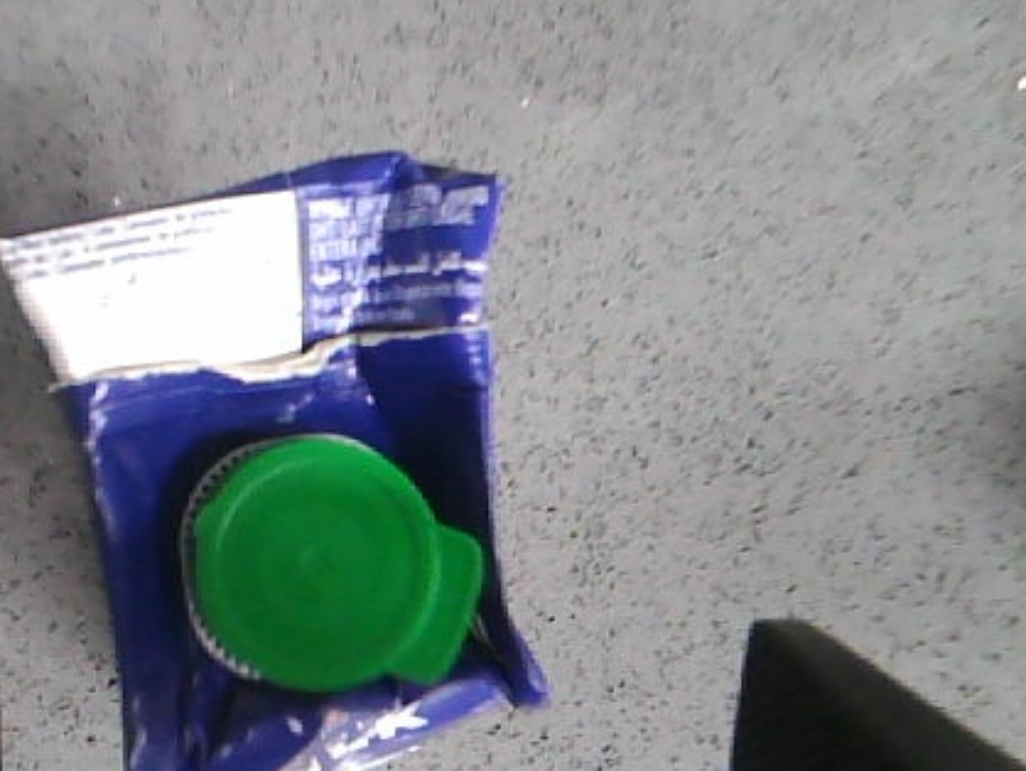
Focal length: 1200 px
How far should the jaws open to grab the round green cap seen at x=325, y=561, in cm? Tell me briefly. The width of the round green cap seen at x=325, y=561 is 4.0 cm.
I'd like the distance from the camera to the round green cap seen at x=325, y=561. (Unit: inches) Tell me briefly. Along the camera's viewing axis, the round green cap seen at x=325, y=561 is 6.1 in out.
